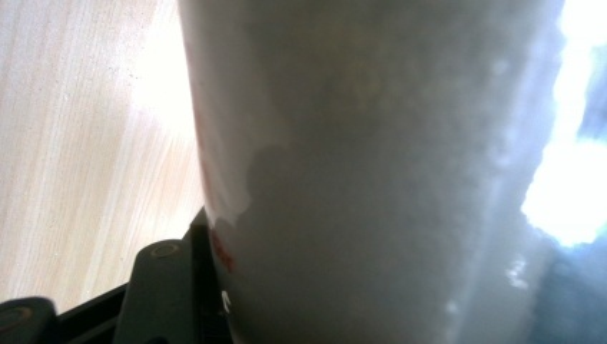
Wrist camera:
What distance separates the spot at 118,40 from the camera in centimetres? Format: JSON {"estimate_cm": 18.5}
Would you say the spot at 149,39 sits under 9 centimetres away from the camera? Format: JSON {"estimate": false}
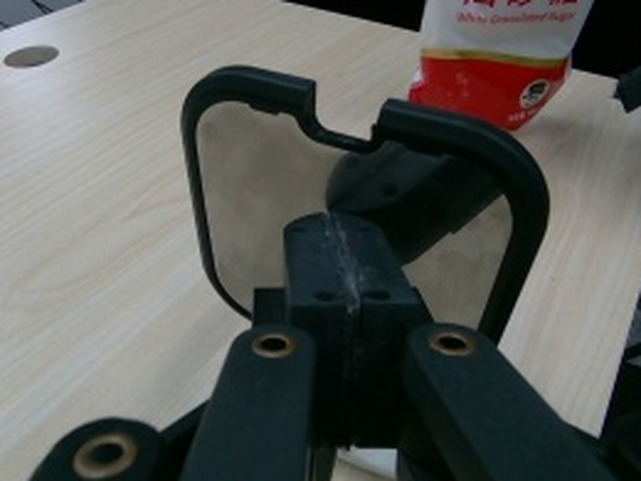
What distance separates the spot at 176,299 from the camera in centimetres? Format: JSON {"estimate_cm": 27.2}
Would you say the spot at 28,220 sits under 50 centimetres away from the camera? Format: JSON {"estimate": true}
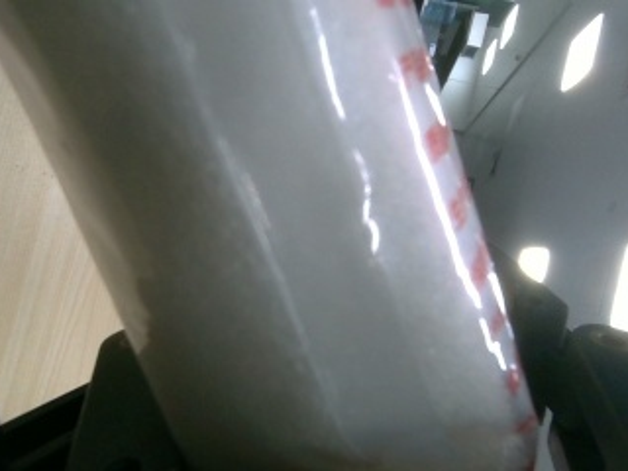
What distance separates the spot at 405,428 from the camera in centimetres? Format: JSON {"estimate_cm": 6.1}
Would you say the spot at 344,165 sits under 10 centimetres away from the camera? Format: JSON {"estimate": true}
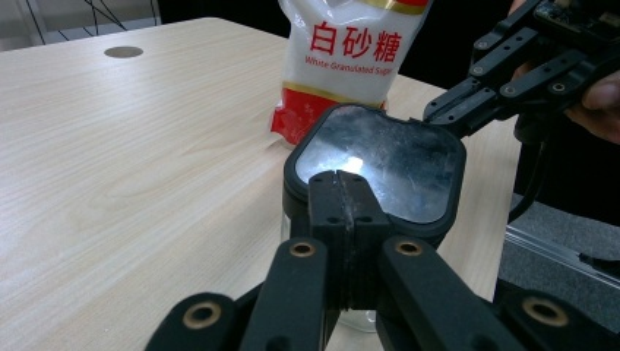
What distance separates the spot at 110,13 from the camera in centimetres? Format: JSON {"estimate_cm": 184.1}
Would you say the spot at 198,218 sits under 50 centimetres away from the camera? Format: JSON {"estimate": true}
